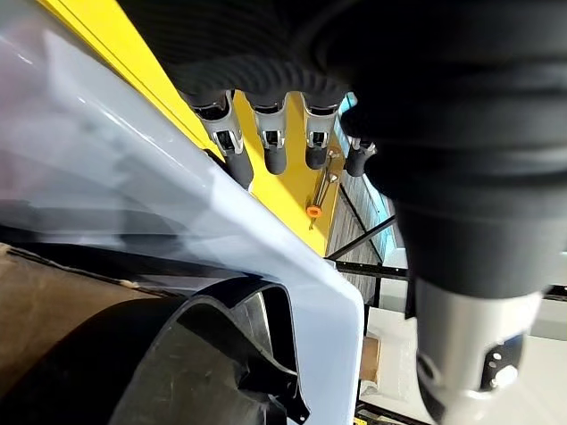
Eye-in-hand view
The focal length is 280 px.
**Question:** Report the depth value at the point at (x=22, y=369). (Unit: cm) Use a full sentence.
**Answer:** The distance between the lens and the point at (x=22, y=369) is 9.9 centimetres.

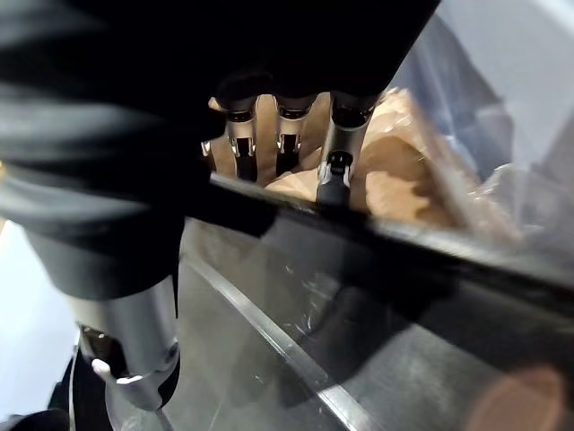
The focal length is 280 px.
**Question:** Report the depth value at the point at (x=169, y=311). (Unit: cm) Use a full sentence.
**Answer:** The distance between the lens and the point at (x=169, y=311) is 8.0 centimetres.

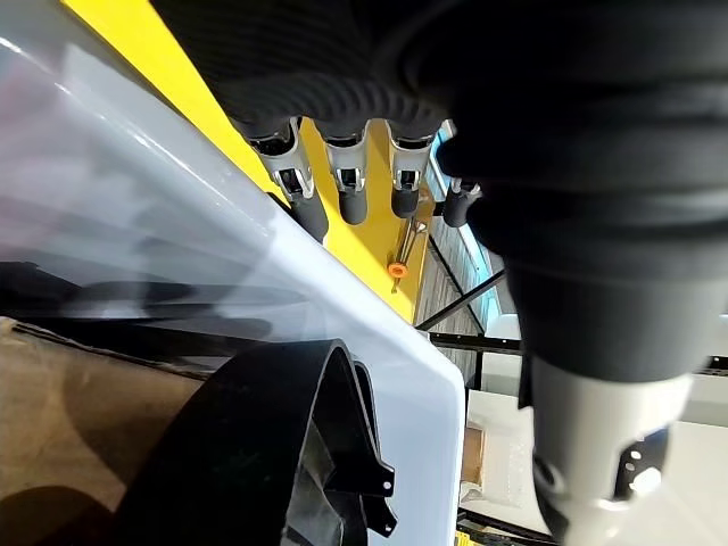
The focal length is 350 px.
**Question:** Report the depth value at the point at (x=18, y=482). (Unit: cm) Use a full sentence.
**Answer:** The distance between the lens and the point at (x=18, y=482) is 9.0 centimetres.

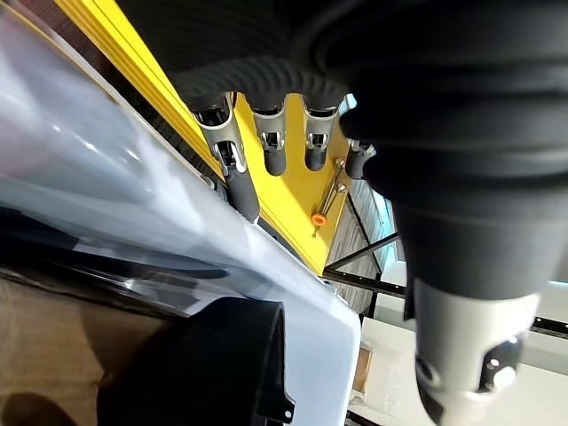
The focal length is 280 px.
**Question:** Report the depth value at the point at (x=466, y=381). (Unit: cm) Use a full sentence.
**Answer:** The distance between the lens and the point at (x=466, y=381) is 7.5 centimetres.

